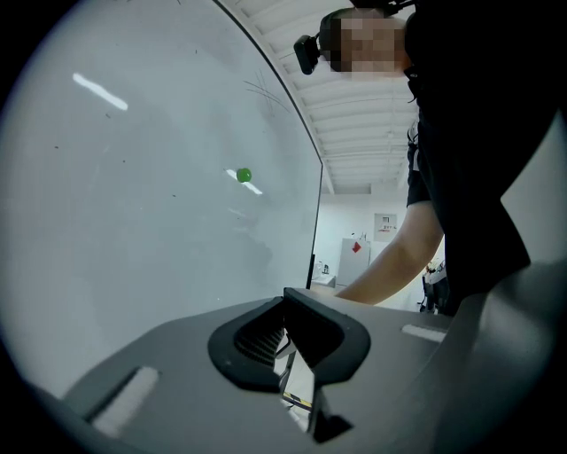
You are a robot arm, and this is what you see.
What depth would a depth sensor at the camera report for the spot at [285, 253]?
The spot at [285, 253] sits about 45.0 centimetres away.

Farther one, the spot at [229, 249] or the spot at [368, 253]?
The spot at [368, 253] is deeper.

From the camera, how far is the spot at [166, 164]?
Around 13.8 centimetres.

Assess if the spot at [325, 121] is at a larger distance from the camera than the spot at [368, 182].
No.

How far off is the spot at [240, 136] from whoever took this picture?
That's 24.6 centimetres.

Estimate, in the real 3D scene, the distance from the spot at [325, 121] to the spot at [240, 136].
Straight line: 195.5 centimetres.

